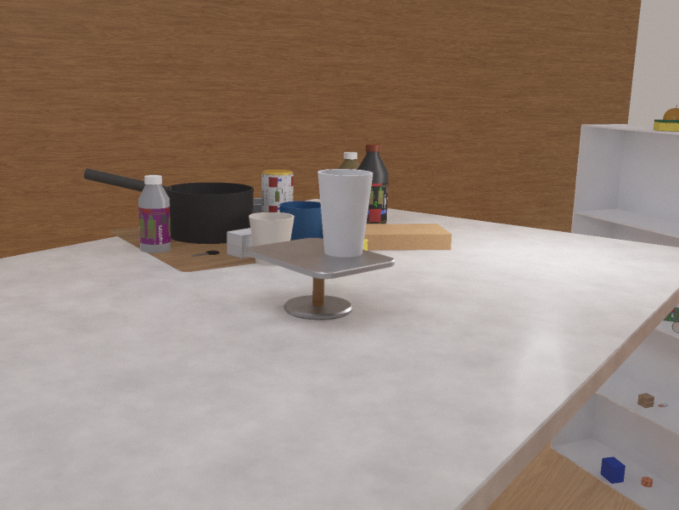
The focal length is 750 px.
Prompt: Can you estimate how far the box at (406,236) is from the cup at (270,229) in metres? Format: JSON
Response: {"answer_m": 0.29}

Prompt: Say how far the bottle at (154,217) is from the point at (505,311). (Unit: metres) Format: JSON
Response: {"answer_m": 0.64}

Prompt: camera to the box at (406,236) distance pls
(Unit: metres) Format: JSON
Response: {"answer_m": 1.40}

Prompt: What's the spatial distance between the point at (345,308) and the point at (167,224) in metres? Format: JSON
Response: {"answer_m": 0.47}

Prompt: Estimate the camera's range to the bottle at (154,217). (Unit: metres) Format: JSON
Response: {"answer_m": 1.32}

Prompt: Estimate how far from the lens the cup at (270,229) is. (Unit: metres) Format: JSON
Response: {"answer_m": 1.24}

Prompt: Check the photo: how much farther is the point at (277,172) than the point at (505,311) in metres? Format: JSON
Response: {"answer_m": 0.48}

